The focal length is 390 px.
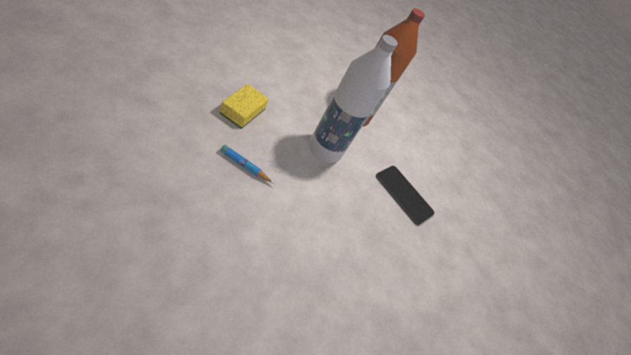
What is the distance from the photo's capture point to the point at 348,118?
79.7 centimetres

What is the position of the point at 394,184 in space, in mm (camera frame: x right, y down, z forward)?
(190, 18, 932)

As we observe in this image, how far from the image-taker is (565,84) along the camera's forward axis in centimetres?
170.8

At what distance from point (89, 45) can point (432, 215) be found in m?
0.864

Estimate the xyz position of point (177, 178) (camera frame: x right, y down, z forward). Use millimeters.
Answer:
(-263, 2, 739)

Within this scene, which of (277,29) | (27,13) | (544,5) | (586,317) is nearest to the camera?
(27,13)

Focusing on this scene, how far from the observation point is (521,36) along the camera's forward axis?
1.860 m

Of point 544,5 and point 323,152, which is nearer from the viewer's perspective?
point 323,152

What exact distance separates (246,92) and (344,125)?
0.811ft

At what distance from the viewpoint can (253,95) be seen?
892 millimetres

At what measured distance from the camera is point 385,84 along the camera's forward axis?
0.743 meters

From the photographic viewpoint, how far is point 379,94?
2.474ft

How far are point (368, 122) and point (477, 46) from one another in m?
0.868

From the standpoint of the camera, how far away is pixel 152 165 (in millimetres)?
737

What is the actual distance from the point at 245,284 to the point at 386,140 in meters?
0.557

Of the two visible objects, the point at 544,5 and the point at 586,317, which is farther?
the point at 544,5

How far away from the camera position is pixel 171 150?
0.771m
